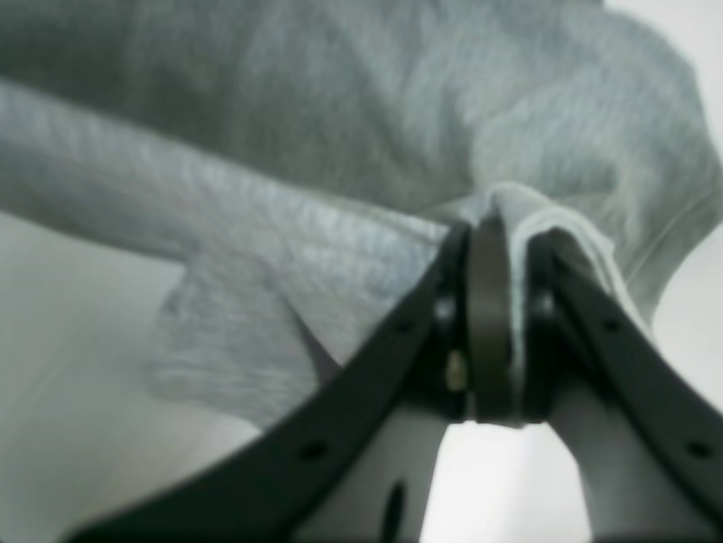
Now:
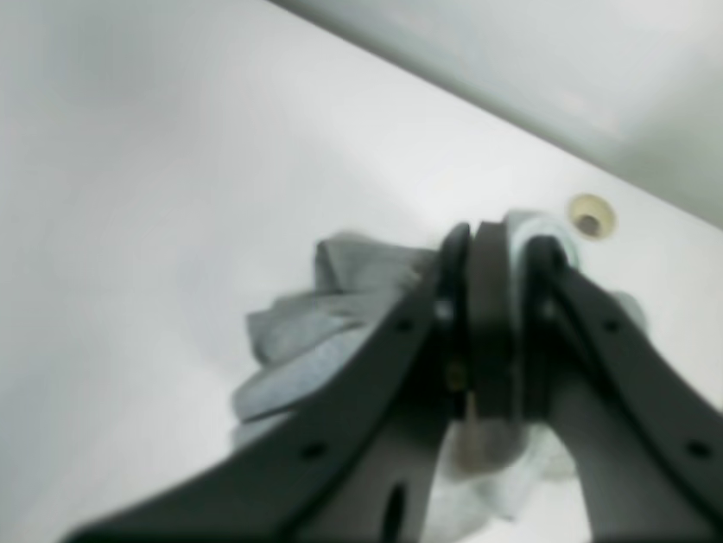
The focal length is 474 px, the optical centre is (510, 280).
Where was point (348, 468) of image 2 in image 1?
on the gripper
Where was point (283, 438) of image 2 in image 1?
on the gripper
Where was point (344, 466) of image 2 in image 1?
on the gripper
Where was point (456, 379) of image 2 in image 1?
on the gripper
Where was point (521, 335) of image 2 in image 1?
on the gripper
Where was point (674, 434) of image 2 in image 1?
on the gripper
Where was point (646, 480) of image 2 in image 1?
on the gripper
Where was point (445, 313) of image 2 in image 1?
on the gripper
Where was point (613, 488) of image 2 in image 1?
on the gripper
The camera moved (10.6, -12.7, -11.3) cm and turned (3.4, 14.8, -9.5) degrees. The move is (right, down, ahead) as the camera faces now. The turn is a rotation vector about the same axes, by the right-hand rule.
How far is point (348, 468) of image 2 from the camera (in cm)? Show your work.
Same point in image 1: it moves with the camera, so can't triangulate
Depth ≈ 5.6 cm
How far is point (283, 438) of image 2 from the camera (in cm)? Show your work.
Same point in image 1: it moves with the camera, so can't triangulate
Depth ≈ 6.0 cm
